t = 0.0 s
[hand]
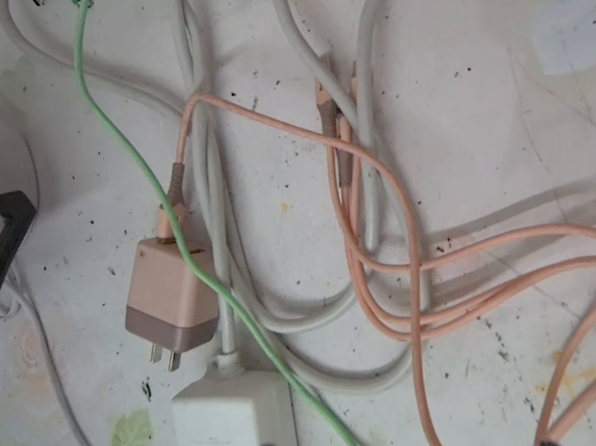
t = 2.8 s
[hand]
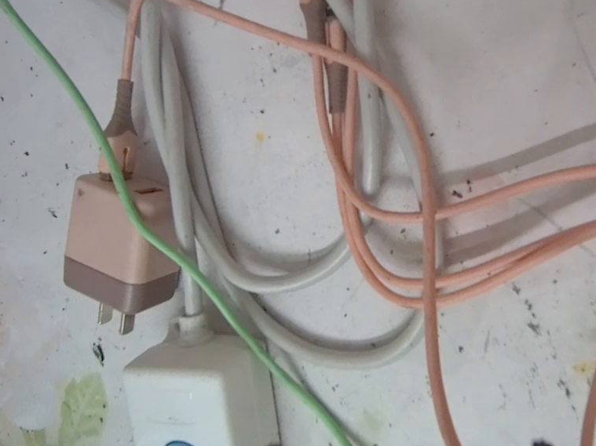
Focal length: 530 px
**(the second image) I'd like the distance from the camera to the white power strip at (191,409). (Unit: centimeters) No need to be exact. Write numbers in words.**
twenty-two centimetres

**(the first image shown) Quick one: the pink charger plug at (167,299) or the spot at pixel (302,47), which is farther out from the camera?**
the pink charger plug at (167,299)

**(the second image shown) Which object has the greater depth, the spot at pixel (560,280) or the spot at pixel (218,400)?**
the spot at pixel (218,400)

